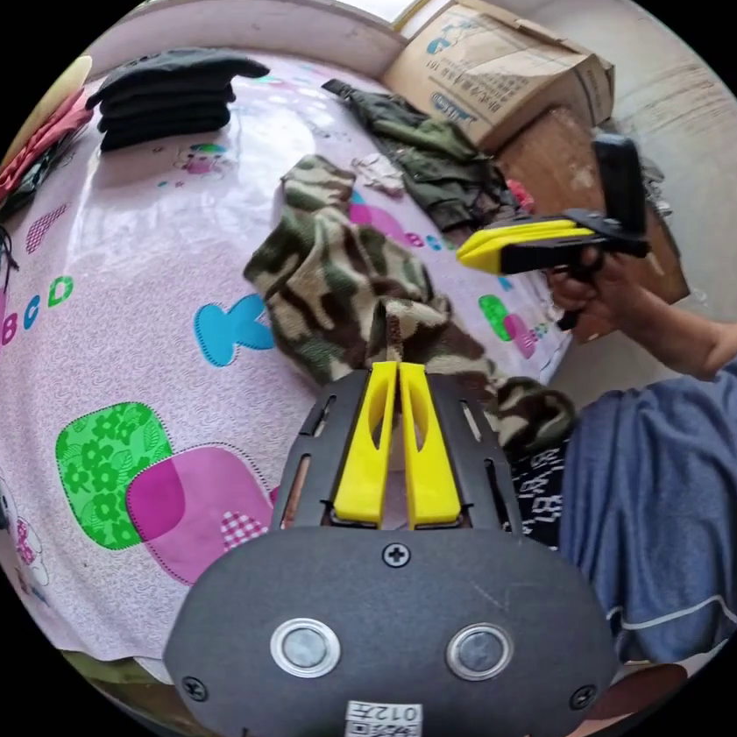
Input: Give the depth of pixel (304, 506) relative to the camera. (in inches)
Output: about 2.5 inches
Input: Estimate the true distance between pixel (555, 208) and pixel (275, 381). (in inches)
Output: about 51.2 inches
Input: Quick one: pixel (452, 266) or pixel (275, 381), which is farther out from the camera?
Output: pixel (452, 266)
Input: What depth would a depth sensor at the camera report for pixel (376, 183)? (in inches)
Output: about 18.4 inches
Input: Tell me which of pixel (272, 466) and pixel (549, 361) sits nearer to the lens.
Output: pixel (272, 466)
Input: Determine whether pixel (555, 208) is located at a distance greater than 14 inches from the camera. True or false?
Output: true
Input: Find the distance between pixel (272, 466) and pixel (452, 266). (in inches)
Output: about 20.4 inches
Input: Could you work out the distance between pixel (549, 361) and pixel (376, 183)? (in inches)
Output: about 27.6 inches
